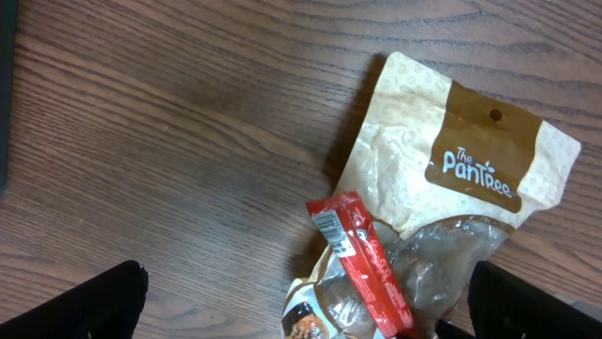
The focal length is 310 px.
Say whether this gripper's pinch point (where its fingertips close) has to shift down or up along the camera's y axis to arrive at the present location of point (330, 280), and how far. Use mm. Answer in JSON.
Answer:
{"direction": "down", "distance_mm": 42}

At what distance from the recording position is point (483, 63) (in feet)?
0.646

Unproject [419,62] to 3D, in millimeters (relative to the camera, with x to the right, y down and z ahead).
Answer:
(76, -70, 197)

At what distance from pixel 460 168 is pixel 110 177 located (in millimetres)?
240

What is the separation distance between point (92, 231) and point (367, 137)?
21.7 centimetres

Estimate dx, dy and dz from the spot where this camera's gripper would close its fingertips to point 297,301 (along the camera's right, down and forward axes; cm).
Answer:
(-0.2, 5.8, 11.8)

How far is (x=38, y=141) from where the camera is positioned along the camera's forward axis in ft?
0.697

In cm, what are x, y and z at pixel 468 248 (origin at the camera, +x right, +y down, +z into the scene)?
(11.0, 5.1, 20.1)

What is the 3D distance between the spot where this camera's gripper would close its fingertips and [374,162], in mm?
120

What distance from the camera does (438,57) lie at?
0.643 ft

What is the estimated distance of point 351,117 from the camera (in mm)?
207

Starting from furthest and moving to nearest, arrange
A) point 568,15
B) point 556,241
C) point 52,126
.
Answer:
1. point 556,241
2. point 52,126
3. point 568,15

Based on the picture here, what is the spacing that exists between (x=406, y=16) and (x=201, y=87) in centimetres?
13.8

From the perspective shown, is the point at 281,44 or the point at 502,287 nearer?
the point at 502,287

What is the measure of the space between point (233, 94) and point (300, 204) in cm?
9.0

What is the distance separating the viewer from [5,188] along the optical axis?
0.729 feet

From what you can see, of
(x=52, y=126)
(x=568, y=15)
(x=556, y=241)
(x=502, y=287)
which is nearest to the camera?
(x=502, y=287)

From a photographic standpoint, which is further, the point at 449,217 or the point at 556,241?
the point at 556,241

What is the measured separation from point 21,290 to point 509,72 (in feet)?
1.326

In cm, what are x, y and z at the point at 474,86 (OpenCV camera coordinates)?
(11.4, -5.6, 20.1)

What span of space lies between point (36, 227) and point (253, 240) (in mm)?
167

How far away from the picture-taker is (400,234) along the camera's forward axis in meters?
0.207

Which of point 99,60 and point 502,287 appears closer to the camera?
point 502,287

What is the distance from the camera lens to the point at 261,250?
237 millimetres

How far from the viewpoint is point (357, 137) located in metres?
0.201

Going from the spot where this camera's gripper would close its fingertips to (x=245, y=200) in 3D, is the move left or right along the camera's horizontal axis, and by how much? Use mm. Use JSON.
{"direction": "left", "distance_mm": 41}

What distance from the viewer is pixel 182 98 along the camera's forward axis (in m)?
0.204
